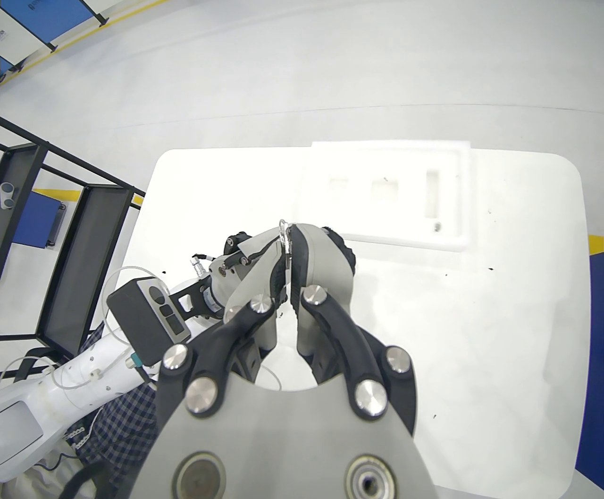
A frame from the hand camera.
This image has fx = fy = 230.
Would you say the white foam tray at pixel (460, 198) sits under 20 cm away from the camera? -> Nope
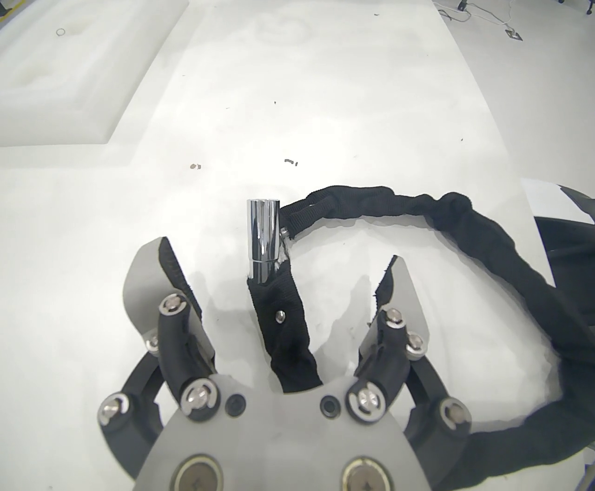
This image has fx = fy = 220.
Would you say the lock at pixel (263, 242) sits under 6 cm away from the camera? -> Nope
